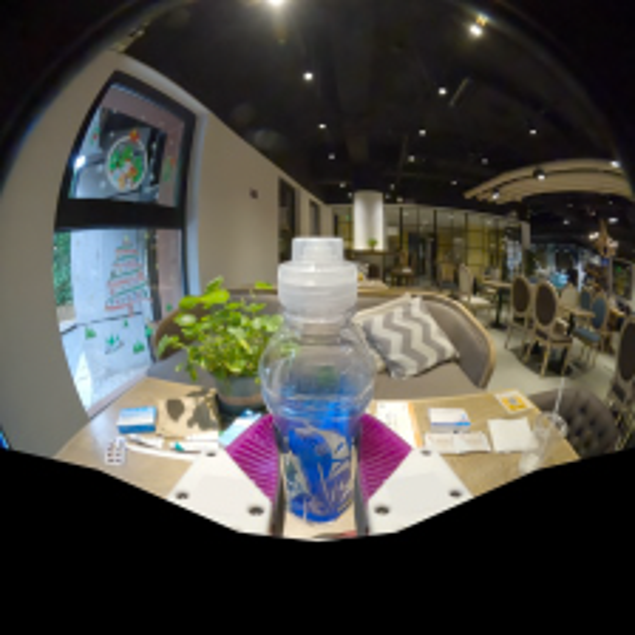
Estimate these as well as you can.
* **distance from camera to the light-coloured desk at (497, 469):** 292 mm.
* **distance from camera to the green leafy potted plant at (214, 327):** 466 mm.
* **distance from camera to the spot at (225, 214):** 2046 mm.
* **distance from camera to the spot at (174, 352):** 1275 mm.
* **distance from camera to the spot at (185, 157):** 1434 mm.
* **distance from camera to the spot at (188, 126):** 1324 mm.
